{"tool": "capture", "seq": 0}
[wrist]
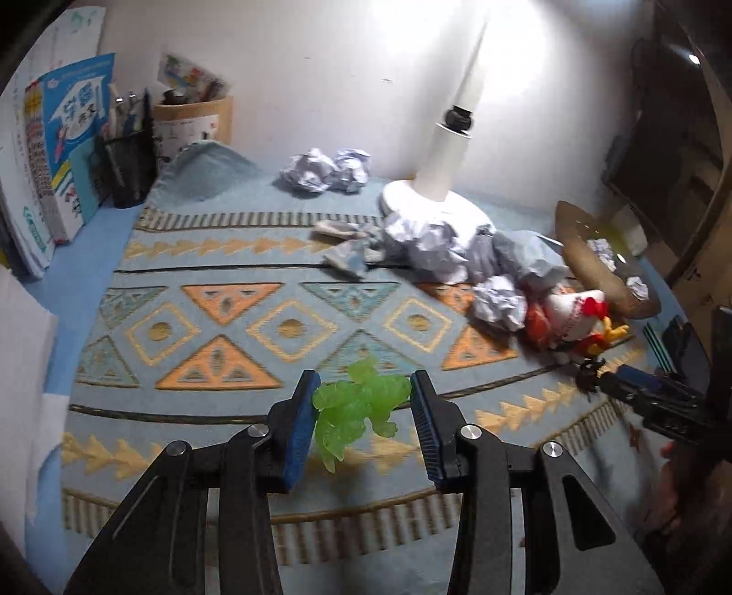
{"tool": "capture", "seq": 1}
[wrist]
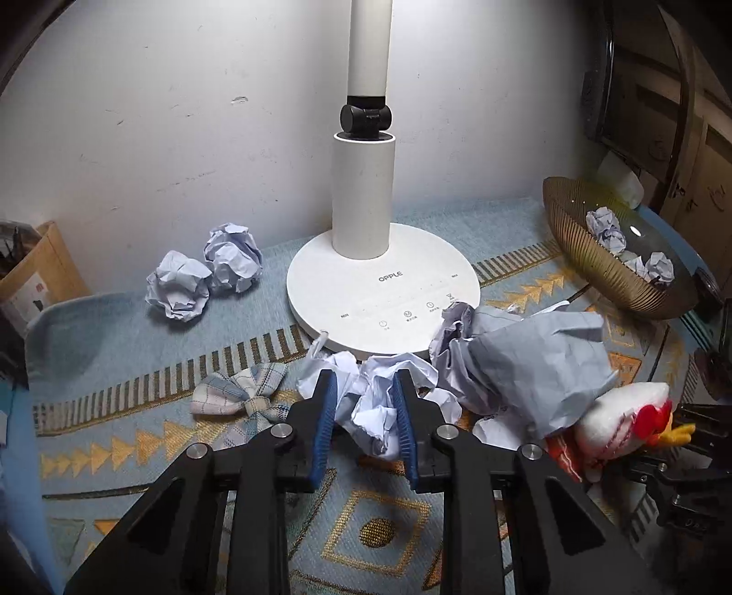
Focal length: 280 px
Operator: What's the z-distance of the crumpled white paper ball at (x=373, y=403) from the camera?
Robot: approx. 117 mm
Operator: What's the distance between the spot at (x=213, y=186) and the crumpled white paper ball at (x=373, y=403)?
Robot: approx. 215 mm
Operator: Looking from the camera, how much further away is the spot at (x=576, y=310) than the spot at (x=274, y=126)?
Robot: approx. 31 mm
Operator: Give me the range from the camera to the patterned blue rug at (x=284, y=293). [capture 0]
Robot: approx. 213 mm
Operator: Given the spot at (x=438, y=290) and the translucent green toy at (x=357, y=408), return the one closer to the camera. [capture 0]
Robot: the translucent green toy at (x=357, y=408)
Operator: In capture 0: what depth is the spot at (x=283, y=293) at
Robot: approx. 213 mm
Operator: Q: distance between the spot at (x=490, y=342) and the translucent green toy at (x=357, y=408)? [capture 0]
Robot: approx. 167 mm
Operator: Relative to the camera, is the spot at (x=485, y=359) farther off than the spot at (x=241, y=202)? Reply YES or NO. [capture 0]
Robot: NO
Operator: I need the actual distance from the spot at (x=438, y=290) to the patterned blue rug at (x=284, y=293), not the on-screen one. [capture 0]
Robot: approx. 138 mm
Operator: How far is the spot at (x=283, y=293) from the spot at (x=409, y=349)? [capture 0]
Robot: approx. 105 mm
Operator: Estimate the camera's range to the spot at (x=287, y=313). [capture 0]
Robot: approx. 201 mm
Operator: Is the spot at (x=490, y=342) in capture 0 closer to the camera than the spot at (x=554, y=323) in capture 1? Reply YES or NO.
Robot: NO
